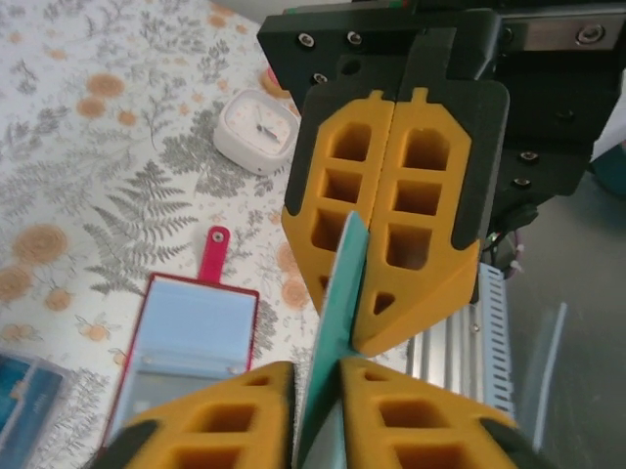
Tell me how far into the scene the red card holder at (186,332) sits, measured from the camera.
13.3 inches
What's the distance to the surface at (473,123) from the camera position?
3.5 inches
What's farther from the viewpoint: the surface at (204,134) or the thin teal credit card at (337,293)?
The surface at (204,134)
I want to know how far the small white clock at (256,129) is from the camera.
17.8 inches
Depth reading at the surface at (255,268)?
15.8 inches
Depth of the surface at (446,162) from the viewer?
3.8 inches
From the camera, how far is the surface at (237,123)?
17.3 inches
